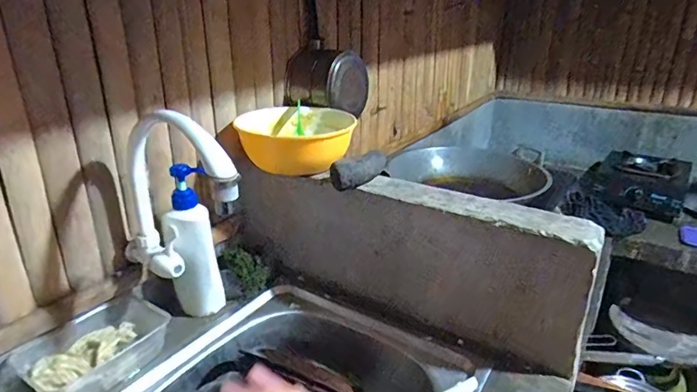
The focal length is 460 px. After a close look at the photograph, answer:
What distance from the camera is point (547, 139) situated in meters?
2.055

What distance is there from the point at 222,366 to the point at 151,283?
17.0 centimetres

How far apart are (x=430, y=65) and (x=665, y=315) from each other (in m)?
1.140

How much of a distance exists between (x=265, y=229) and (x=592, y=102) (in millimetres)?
1682

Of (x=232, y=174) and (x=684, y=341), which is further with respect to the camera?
(x=684, y=341)

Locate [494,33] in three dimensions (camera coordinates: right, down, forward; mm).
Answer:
(600, -666, 1893)

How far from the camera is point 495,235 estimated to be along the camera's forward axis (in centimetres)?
62.4

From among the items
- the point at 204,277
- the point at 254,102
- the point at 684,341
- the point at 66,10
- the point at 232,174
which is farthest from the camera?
the point at 684,341

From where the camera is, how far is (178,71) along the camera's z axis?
2.363 feet

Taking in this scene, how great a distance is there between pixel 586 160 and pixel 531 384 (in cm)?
155.3

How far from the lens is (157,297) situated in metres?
0.726

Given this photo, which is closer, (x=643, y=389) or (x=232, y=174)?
(x=232, y=174)

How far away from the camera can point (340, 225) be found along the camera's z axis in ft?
2.560

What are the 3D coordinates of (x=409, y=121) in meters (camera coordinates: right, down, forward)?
(0.198, -0.239, 1.483)

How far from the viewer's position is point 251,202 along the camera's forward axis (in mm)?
861

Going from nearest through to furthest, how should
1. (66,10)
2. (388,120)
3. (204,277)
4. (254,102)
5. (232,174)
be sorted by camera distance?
(232,174) < (66,10) < (204,277) < (254,102) < (388,120)

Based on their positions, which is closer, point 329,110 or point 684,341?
point 329,110

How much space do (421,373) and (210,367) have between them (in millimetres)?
311

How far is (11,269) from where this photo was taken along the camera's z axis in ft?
1.881

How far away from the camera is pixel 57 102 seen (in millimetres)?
581

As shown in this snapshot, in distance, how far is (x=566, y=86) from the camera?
2.021 metres

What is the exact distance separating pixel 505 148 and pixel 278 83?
1.575 meters

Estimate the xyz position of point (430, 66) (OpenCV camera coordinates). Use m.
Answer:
(0.271, -0.425, 1.514)
